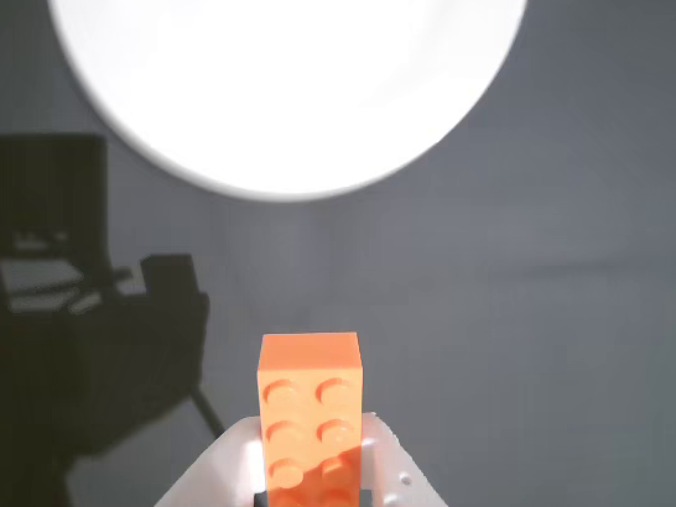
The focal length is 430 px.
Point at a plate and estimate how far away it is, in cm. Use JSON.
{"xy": [294, 61], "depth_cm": 19.0}
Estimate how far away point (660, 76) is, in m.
0.19
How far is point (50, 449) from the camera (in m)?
0.20
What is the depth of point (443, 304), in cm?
19.5
